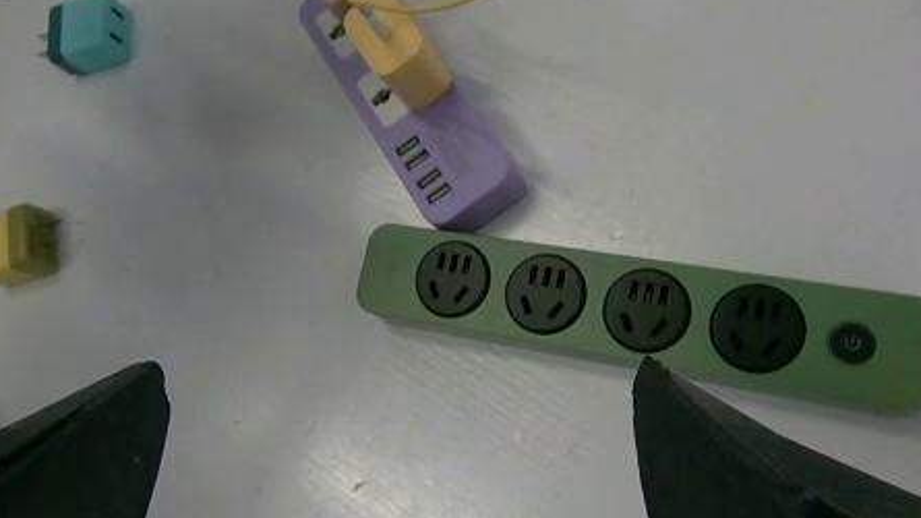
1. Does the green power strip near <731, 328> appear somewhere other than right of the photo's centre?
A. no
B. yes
A.
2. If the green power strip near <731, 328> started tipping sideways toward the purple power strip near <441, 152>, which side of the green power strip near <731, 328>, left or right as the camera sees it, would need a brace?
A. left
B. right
A.
